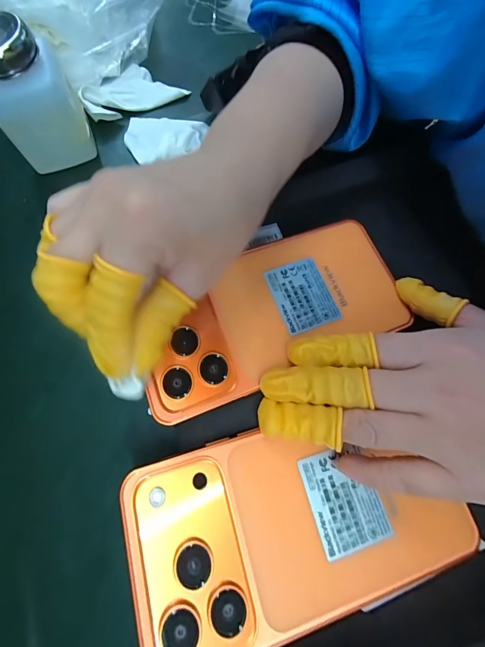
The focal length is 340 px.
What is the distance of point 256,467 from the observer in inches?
7.50

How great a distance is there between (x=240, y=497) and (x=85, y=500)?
0.100 m

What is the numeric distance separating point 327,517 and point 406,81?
0.219m

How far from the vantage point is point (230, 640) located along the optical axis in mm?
174

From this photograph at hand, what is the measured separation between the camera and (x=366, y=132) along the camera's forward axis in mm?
215

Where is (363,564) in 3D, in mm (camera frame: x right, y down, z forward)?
(52, 103, 199)

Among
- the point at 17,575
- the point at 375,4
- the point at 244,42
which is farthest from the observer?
the point at 244,42

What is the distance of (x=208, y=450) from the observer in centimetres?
18.7

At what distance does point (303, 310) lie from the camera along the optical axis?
0.209m

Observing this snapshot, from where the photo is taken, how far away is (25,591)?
0.706 ft

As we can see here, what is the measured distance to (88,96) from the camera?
0.225 meters

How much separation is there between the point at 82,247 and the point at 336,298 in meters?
0.153

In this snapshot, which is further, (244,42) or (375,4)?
(244,42)

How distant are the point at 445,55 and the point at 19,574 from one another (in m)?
0.351

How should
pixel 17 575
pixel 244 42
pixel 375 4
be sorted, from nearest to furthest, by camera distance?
pixel 375 4 < pixel 17 575 < pixel 244 42

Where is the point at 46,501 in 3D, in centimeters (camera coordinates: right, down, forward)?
(-11.9, 9.9, 21.9)

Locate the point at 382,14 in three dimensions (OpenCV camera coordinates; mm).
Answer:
(74, -162, 152)

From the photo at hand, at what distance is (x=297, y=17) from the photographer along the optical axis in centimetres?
16.8

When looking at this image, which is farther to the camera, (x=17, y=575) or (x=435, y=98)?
(x=17, y=575)

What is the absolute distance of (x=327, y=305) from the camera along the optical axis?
21.4 cm

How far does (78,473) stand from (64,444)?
19 millimetres

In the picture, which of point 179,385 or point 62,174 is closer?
point 179,385

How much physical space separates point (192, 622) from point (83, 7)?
384mm
